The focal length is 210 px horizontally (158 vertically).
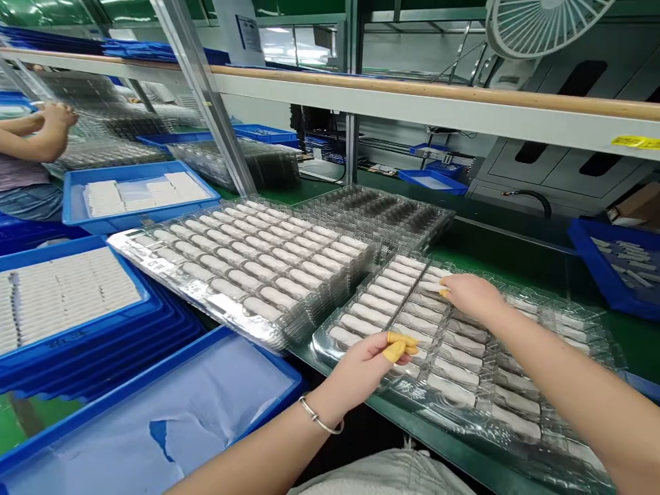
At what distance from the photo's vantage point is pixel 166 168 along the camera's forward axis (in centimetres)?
124.6

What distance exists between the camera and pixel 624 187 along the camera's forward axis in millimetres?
814

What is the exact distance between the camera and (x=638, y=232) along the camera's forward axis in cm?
70.4

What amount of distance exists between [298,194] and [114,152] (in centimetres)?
98.3

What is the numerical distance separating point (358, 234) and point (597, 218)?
1.579 metres

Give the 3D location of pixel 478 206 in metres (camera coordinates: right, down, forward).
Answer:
(0.974, -0.357, 1.218)

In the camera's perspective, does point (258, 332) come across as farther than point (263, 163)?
No

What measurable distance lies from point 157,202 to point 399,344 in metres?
1.103

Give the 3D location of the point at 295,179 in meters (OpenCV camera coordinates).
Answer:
(-0.149, -0.443, 1.128)

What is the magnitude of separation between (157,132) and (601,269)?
257.4cm

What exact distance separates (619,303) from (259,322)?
2.927 ft

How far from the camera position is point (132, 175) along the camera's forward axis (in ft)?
4.045

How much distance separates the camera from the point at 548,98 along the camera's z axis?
188 millimetres

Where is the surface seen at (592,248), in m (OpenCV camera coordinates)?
(0.910, 0.002, 0.555)

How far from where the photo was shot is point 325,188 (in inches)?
45.35

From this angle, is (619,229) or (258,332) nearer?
(258,332)

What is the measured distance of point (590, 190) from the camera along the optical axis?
0.888 meters

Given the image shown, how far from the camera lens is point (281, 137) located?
196.2 centimetres

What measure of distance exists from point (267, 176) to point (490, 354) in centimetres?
115.0

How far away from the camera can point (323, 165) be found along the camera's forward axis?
5.279 feet
